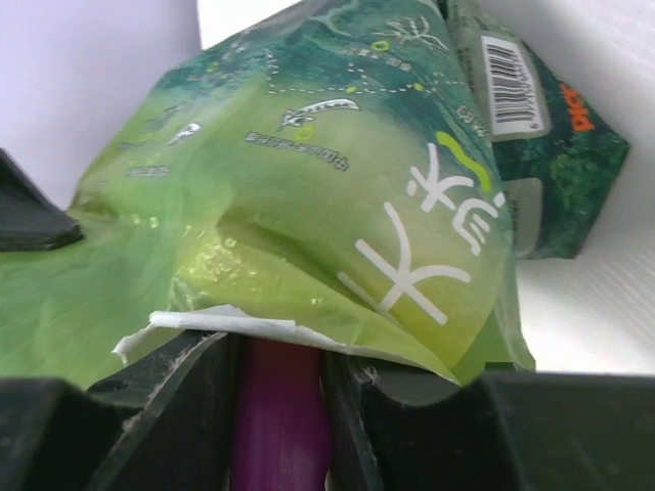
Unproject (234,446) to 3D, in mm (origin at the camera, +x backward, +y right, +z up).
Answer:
(-93, -20, -43)

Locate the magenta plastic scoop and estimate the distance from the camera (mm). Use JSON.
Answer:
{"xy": [280, 418], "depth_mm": 93}

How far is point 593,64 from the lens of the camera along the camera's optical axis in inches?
6.92

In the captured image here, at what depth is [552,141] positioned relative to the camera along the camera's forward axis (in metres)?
0.170

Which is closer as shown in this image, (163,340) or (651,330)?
(163,340)

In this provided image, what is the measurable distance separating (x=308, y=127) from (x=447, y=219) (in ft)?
0.153

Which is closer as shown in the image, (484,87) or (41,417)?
(41,417)

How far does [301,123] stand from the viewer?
0.128m

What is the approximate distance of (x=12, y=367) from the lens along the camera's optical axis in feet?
0.357

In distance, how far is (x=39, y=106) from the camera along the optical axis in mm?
568

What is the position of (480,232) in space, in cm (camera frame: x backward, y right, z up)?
(-12.4, 4.2, 0.3)

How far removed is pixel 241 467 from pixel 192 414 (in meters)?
0.033

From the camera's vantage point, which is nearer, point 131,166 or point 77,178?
point 131,166

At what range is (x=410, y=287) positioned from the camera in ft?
0.358

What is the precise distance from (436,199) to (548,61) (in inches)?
4.41

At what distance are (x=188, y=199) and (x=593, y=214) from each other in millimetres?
157

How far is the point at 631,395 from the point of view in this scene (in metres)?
0.035

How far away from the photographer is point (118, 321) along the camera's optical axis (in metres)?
0.120
